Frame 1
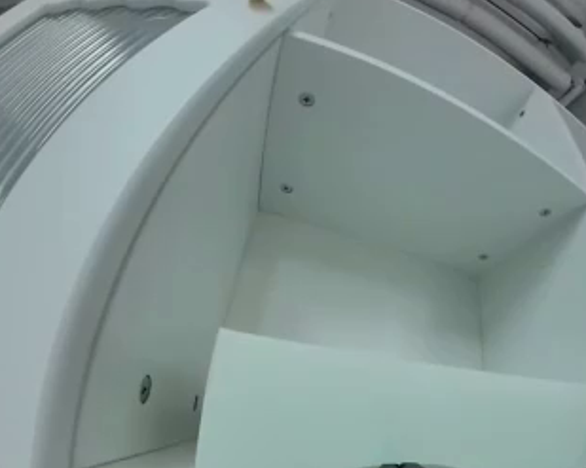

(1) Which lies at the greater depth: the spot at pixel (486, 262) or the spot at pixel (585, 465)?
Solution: the spot at pixel (486, 262)
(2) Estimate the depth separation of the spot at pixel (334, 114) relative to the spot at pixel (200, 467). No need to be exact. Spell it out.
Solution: twenty centimetres
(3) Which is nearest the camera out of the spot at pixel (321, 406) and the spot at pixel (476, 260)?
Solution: the spot at pixel (321, 406)
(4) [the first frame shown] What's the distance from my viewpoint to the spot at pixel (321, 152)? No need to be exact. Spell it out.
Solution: thirty-three centimetres
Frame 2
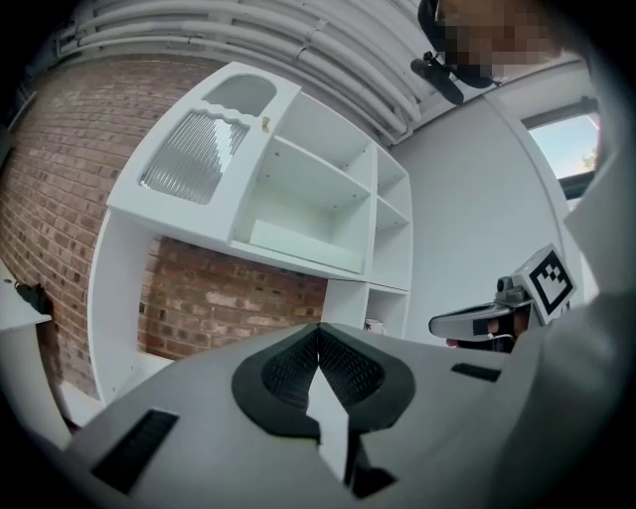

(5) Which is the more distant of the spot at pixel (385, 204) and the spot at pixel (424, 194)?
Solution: the spot at pixel (424, 194)
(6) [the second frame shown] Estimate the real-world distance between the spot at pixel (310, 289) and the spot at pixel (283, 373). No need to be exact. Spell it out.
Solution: sixty-five centimetres
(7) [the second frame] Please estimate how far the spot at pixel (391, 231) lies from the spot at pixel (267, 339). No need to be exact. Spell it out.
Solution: seventy-nine centimetres
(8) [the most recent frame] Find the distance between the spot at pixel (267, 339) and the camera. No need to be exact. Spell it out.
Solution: seven centimetres
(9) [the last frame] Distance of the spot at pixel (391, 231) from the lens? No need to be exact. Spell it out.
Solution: seventy-three centimetres
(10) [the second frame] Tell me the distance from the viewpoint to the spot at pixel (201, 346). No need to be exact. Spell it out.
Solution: forty-four centimetres
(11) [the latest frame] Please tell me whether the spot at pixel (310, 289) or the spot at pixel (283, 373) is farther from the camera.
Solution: the spot at pixel (310, 289)
